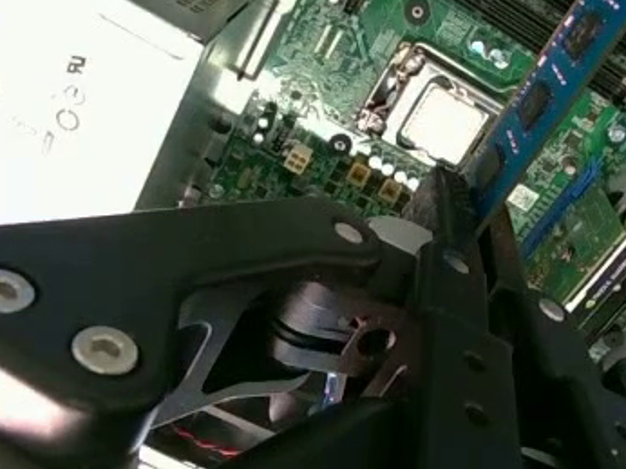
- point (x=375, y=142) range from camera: 36 centimeters
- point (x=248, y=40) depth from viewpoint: 35 centimeters
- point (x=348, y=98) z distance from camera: 35 centimeters
